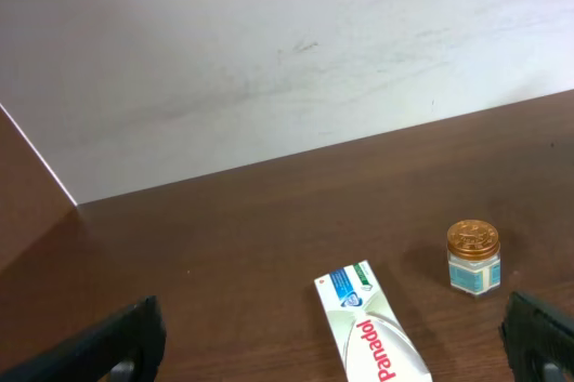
Prompt: Were the small gold-lidded jar near 471,235 moved across to the gripper's other side, would it appear left of the gripper in the image?
[A] yes [B] no
Response: A

Prompt: If the small gold-lidded jar near 471,235 must leave the photo by the nearest side, which way does it travel, right or left?
[A] right [B] left
Response: A

Prompt: Should a person facing the camera turn right to look at the white Panadol box near 380,356?
[A] yes [B] no
Response: B

Prompt: Suppose you stand behind the camera facing the same way. Which shoulder, left or right, is the white Panadol box near 380,356 closer to?
[A] right [B] left
Response: A

